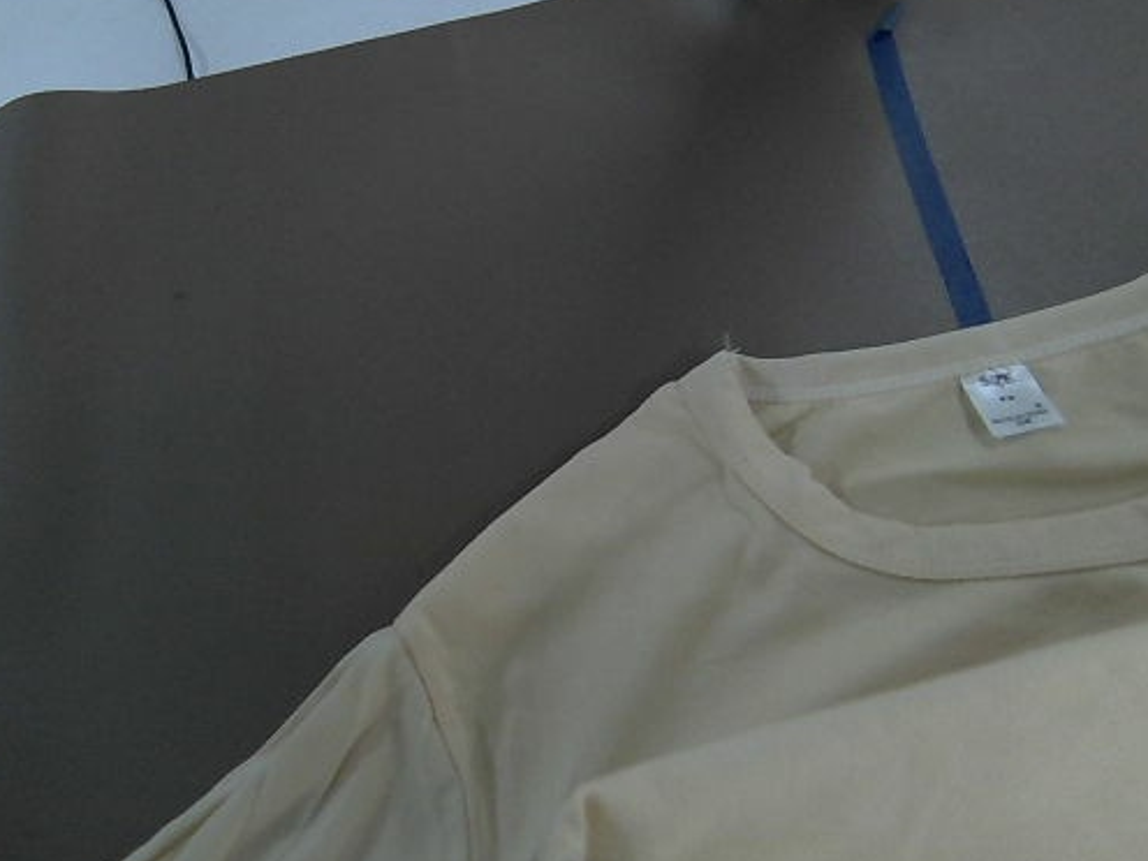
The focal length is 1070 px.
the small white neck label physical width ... 2.1 centimeters
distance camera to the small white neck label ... 32.5 centimeters
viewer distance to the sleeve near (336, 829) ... 30.8 centimeters
